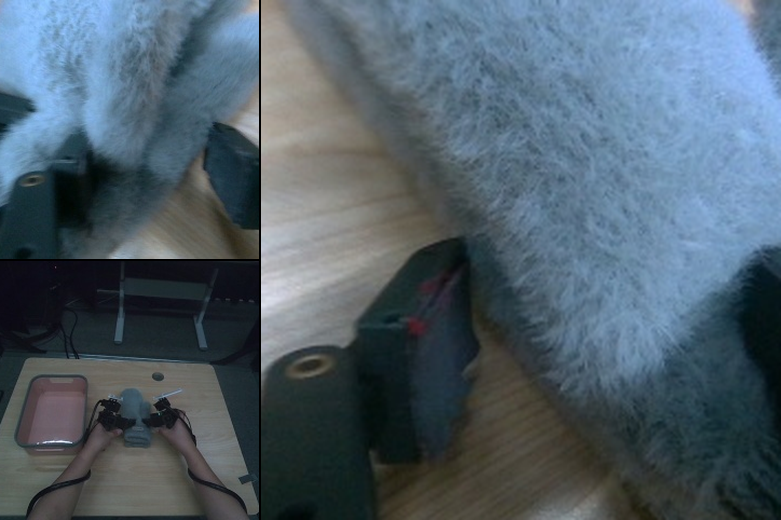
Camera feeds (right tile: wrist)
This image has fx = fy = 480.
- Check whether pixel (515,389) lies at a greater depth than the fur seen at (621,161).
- yes
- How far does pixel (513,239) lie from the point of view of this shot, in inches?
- 3.2 in
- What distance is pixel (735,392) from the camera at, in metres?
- 0.079 m
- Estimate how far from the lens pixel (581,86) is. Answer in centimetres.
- 8.7 cm
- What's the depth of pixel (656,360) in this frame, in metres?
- 0.081 m
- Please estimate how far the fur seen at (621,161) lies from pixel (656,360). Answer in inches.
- 1.4 in
